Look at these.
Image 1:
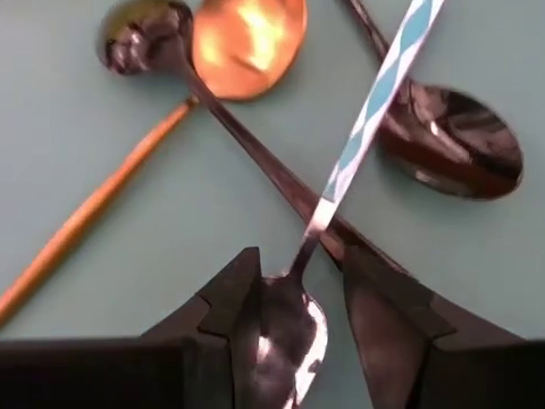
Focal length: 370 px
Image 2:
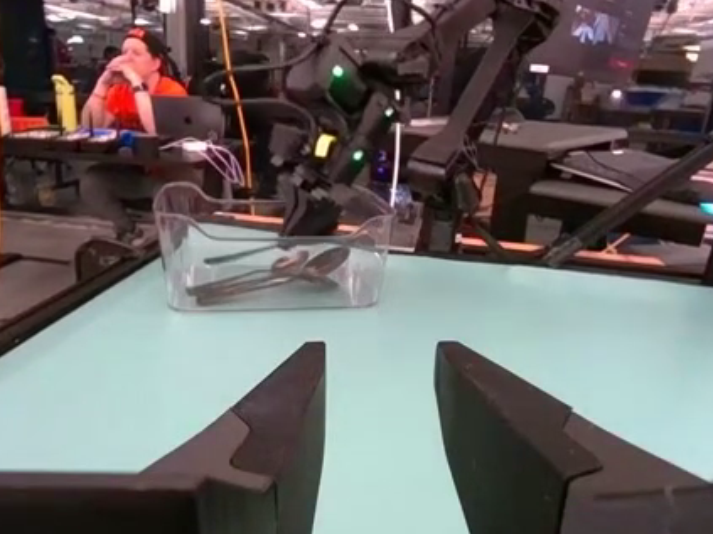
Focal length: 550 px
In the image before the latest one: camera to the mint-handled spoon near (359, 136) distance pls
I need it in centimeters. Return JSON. {"value_cm": 13.0}
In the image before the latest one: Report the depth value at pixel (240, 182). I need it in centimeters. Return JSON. {"value_cm": 14.2}
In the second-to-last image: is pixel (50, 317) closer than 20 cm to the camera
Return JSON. {"value": true}
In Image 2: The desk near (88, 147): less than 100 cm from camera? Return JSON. {"value": false}
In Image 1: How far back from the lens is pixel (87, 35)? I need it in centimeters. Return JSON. {"value_cm": 17.6}
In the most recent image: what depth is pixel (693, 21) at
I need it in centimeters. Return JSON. {"value_cm": 313.6}
